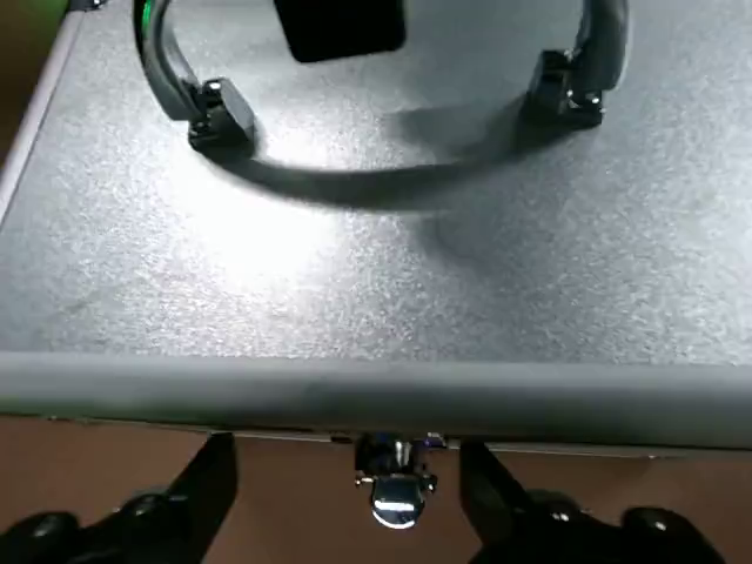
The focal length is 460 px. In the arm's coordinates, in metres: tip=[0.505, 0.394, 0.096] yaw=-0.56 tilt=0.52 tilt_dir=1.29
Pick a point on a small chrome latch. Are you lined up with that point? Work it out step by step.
Small chrome latch: pixel (397, 492)
Going straight down, the gripper lands at: (352, 443)
Offset right in the image ≈ 0.016 m
Offset up in the image ≈ -0.016 m
Image right, in the arm's axes = (cos(yaw), sin(yaw)) = (cos(-0.56), sin(-0.56)) = (0.847, -0.531)
Image up, in the arm's axes = (-sin(yaw), cos(yaw)) = (0.531, 0.847)
Move = offset right * image right + offset up * image up = 0.016 * (0.847, -0.531) + (-0.016) * (0.531, 0.847) = (0.005, -0.022) m
Target = tip + move = (0.505, 0.394) + (0.005, -0.022) = (0.510, 0.372) m
Distance to move = sqrt(0.005^2 + (-0.022)^2) = 0.023 m
Lined up (within 0.02 m)? 0.023 >= 0.02, so no
